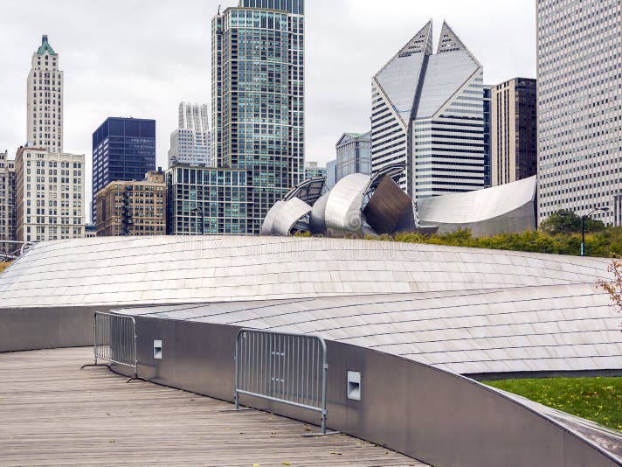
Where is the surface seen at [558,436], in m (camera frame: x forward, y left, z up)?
(6.15, -1.86, -1.53)

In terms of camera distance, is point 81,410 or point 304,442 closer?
point 304,442

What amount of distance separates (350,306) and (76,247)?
1856 cm

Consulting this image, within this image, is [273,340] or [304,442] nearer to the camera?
[304,442]

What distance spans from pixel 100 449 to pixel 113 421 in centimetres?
172

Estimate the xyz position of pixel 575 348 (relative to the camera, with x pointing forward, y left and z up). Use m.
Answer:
(24.04, -7.77, -3.38)

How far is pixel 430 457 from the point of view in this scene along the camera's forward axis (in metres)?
7.86

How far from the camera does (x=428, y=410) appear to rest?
7.96 m

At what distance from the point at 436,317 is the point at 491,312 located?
1872 millimetres

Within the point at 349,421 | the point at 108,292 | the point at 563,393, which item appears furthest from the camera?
the point at 108,292

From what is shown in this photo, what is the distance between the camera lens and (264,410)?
35.9ft

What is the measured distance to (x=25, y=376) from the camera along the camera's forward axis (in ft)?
49.6

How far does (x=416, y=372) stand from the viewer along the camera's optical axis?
26.7 feet

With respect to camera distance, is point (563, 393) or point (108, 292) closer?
point (563, 393)

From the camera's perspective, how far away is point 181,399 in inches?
476

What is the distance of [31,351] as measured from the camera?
68.5 feet

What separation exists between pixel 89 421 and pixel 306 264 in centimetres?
2508

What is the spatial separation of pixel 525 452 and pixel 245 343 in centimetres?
538

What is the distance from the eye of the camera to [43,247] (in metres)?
40.5

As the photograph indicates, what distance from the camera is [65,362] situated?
17745 mm

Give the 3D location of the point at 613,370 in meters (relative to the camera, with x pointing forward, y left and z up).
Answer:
(23.49, -8.69, -3.92)

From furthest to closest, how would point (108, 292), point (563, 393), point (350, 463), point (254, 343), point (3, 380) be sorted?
point (108, 292) > point (563, 393) > point (3, 380) > point (254, 343) > point (350, 463)

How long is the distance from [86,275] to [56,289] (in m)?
1.37
